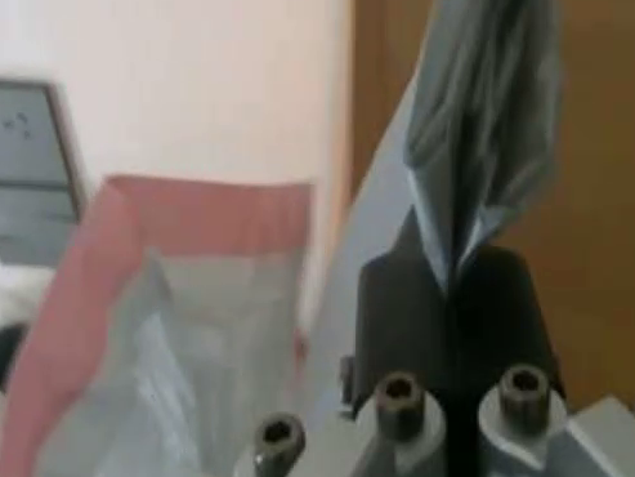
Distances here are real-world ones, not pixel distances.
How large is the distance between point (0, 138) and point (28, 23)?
0.104m

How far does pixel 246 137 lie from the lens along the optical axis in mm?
565

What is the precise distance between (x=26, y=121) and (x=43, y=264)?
14.2 cm

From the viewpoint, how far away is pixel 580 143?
8.36 inches

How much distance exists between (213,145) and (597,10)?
38.3 centimetres

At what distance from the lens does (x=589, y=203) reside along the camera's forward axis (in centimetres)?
19.9

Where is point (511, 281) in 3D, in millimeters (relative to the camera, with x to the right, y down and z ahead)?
(37, 6, 116)

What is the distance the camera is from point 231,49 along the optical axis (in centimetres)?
51.1

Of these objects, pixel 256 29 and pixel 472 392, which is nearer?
pixel 472 392

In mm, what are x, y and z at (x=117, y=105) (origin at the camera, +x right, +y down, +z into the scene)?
(-167, -86, 547)

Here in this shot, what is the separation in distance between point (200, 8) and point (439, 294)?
0.415 meters

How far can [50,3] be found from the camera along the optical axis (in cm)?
49.1

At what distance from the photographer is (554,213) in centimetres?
19.5

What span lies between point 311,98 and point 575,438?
474 millimetres

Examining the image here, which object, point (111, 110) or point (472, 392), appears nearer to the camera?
point (472, 392)

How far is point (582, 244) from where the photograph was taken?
0.190 meters

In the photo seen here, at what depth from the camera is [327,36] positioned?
19.74 inches

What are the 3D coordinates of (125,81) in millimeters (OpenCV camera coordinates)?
(-157, -98, 534)

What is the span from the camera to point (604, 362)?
0.557 ft
